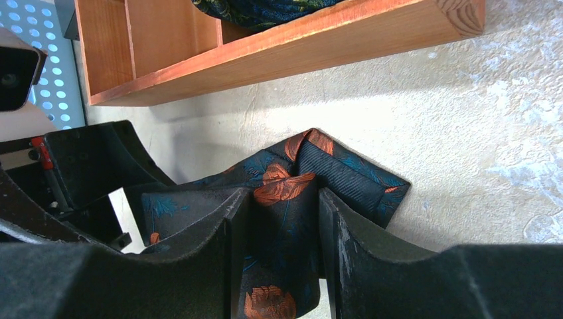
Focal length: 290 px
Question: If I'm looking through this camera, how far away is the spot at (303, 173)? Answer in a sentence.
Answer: The spot at (303, 173) sits about 15.1 cm away.

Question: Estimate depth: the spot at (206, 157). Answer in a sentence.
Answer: I'd estimate 21.7 cm.

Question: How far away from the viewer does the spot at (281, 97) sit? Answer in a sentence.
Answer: I'd estimate 16.3 cm.

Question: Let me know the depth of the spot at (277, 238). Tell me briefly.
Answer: Somewhere near 13.5 cm.

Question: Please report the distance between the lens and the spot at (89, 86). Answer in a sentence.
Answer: It's roughly 22.8 cm from the lens.

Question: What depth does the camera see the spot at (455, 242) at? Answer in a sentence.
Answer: It's about 11.5 cm away.

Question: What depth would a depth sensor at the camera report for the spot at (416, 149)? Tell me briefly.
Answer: 12.0 cm.

